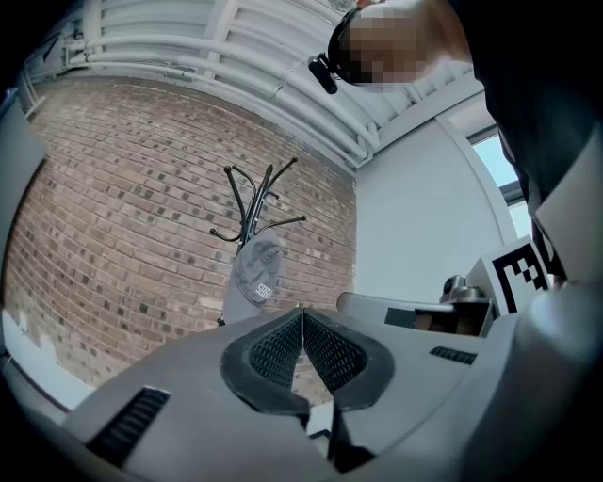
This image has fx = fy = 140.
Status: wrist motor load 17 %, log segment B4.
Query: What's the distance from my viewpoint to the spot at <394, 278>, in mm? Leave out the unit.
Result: 918
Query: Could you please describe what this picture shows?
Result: A wide-angle view from a gripper shows a grey cap on a black coat stand in front of a brick wall, with a person leaning in at the upper right.
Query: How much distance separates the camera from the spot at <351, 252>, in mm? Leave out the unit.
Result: 1226
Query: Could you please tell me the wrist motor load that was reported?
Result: The reported wrist motor load is 17 %.
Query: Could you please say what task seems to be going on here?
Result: Someone seems to be using the gripper to hang a cap on a coat stand or take it off.
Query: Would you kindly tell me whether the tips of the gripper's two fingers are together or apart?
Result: The tips of the fingers appear to be together.
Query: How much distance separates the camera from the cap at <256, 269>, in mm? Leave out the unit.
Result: 320
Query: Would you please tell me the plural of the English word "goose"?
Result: The plural of "goose" is "geese".
